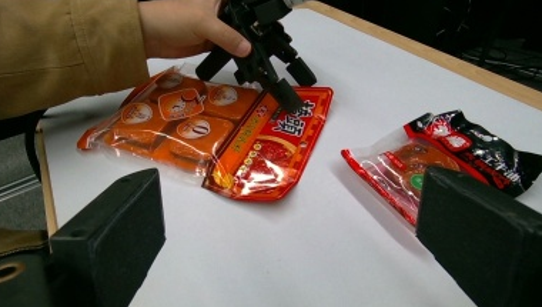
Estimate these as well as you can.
### Determine whether point (347, 193) is positioned farther from the camera than point (29, 204).
no

### Determine whether point (518, 209) is positioned farther from the camera than point (303, 122).
no

### Determine whether point (444, 97) is positioned farther from the camera than point (532, 292).
yes

### 0.2 m — is point (251, 202) closer than that to the camera?
no

